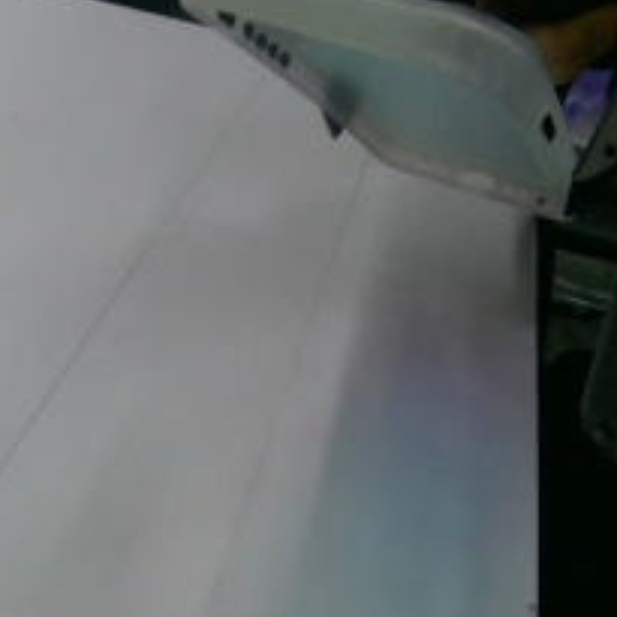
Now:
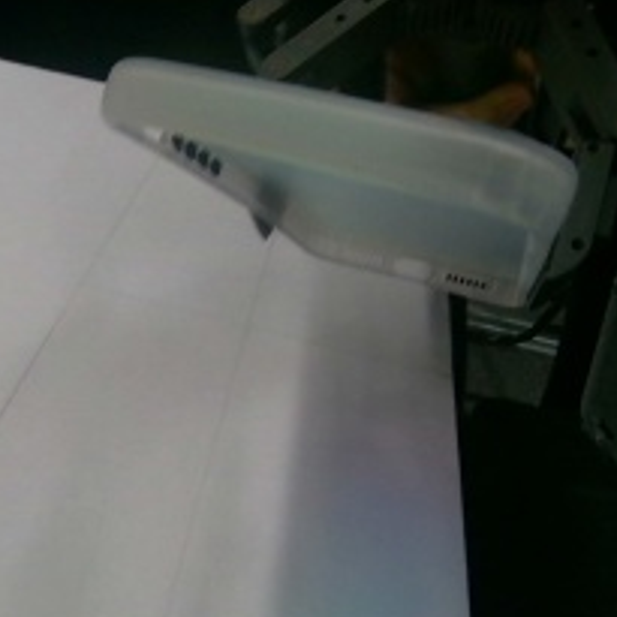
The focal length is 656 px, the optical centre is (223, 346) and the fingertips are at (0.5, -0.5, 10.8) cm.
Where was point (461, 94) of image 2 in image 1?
[557, 14]
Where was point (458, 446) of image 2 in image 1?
[538, 396]
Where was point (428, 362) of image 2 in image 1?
[513, 299]
